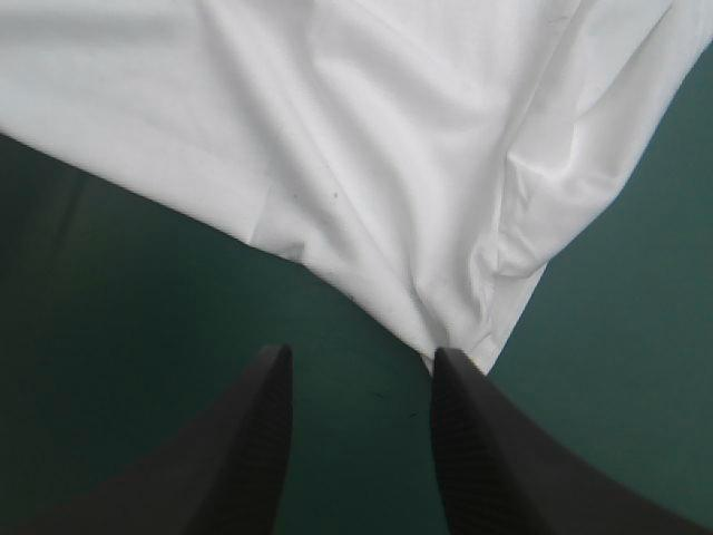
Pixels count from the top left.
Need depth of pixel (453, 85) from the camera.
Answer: 28.5 centimeters.
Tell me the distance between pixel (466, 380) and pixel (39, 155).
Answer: 29.7 centimeters.
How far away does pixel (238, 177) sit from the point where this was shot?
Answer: 29.5 centimeters.
